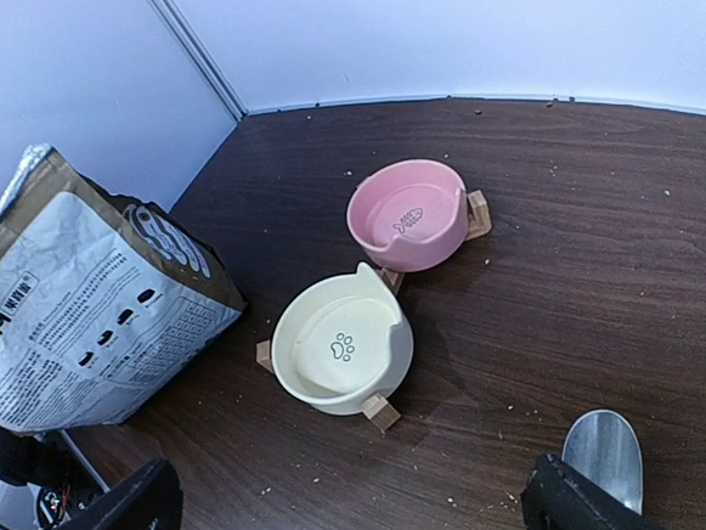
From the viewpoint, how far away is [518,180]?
0.447 meters

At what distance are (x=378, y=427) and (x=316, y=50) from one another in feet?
2.014

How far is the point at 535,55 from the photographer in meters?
0.491

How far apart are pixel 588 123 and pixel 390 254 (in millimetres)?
330

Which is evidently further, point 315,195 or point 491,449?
point 315,195

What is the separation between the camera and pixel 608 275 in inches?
13.32

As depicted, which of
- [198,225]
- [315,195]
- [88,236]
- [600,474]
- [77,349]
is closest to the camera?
[600,474]

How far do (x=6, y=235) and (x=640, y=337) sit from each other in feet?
1.699

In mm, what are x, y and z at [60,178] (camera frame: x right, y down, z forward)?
(-218, -65, 249)

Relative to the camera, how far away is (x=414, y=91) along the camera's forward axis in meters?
0.641

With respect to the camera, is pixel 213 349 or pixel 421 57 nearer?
pixel 213 349

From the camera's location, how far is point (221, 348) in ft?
1.548

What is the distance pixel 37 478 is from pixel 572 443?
60.4 cm

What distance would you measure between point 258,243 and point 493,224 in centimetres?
31.2

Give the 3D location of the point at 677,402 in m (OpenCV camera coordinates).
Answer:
(0.263, 0.111, 0.249)

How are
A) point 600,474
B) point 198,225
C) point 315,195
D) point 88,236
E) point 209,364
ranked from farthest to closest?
point 198,225 > point 315,195 > point 209,364 > point 88,236 > point 600,474

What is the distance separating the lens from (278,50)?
0.687 m

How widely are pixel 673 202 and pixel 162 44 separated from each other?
893mm

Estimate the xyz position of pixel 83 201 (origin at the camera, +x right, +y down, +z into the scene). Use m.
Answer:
(-0.206, -0.049, 0.267)

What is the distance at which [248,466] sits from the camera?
366 mm

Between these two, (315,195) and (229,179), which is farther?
(229,179)

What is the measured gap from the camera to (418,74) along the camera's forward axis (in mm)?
615

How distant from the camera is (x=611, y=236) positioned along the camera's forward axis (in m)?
0.359
